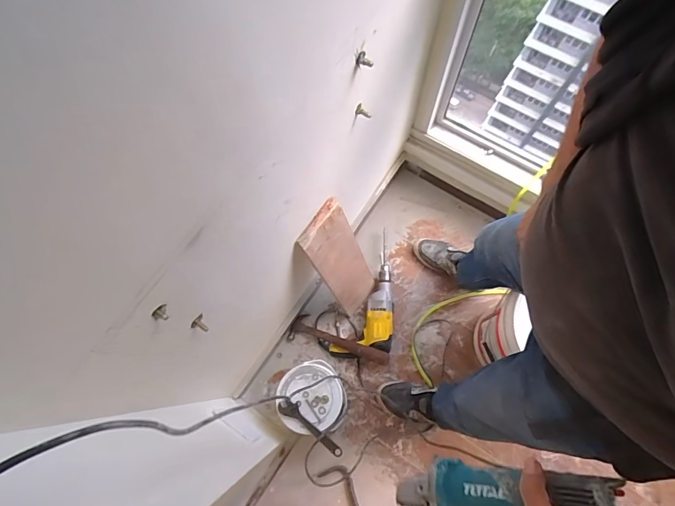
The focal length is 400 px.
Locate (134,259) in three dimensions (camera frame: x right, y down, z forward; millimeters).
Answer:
(-247, 8, 483)

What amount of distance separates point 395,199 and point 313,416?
2.451ft

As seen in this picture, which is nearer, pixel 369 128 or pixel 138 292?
pixel 138 292

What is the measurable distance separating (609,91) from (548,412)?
0.430 m

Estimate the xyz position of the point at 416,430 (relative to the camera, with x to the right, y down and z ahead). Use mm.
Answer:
(231, 516, 1157)

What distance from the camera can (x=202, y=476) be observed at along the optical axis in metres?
0.583

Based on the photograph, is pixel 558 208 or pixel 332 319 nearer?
pixel 558 208

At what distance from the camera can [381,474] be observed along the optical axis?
3.746 feet

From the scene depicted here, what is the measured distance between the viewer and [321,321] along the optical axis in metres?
1.268

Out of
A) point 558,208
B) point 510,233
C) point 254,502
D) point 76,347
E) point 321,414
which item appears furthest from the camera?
point 254,502

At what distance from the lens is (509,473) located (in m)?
0.481

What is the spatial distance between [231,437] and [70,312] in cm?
51.5

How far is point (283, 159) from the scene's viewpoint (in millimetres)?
622

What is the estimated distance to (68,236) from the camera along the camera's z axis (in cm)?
43.6

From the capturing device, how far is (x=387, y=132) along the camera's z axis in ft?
3.427

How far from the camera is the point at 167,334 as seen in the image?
1.967ft

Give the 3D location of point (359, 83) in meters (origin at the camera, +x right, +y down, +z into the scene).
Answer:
(0.040, -0.302, 0.706)

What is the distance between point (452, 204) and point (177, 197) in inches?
42.98

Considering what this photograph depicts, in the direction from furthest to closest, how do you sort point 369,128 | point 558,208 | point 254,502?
point 254,502 > point 369,128 > point 558,208

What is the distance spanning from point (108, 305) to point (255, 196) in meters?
0.249

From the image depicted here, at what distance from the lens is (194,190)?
0.486 meters

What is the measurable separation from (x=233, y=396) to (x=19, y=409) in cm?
76.3
